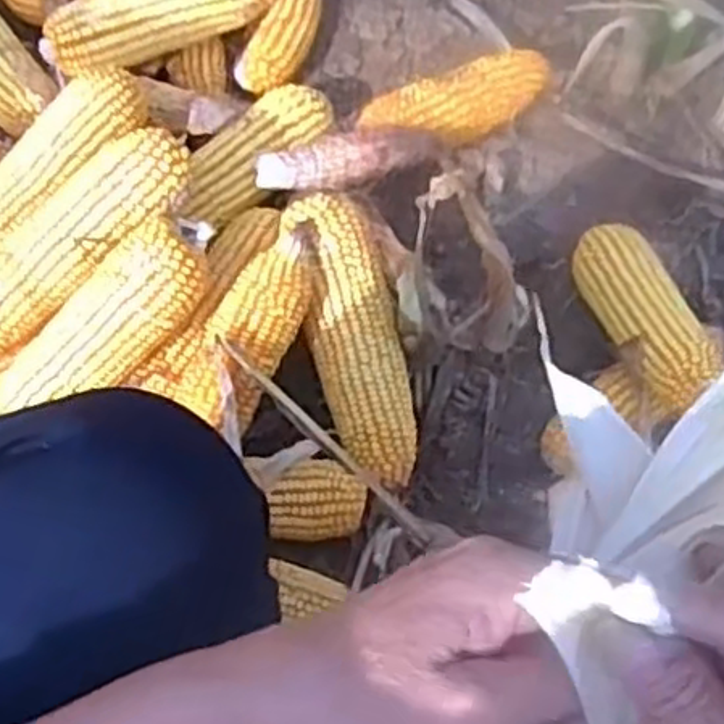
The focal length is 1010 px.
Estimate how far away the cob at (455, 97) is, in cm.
81.5
